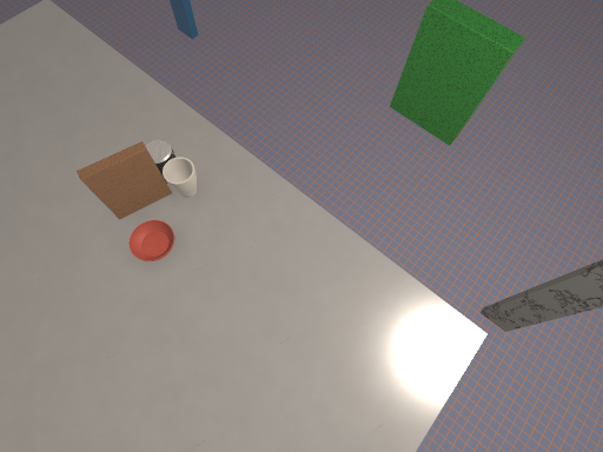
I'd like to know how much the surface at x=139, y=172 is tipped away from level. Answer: 90°
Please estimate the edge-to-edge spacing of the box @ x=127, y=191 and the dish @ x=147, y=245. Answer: 2.2 inches
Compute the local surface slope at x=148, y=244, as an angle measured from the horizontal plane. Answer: 1°
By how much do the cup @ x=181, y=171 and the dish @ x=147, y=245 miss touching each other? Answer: 3.4 inches
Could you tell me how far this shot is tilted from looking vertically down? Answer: 23°
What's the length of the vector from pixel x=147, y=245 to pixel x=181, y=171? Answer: 8.4 inches
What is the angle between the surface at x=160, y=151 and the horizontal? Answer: 1°
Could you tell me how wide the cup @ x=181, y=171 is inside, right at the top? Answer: 2.7 inches
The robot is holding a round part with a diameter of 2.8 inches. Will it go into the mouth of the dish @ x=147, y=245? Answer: Yes
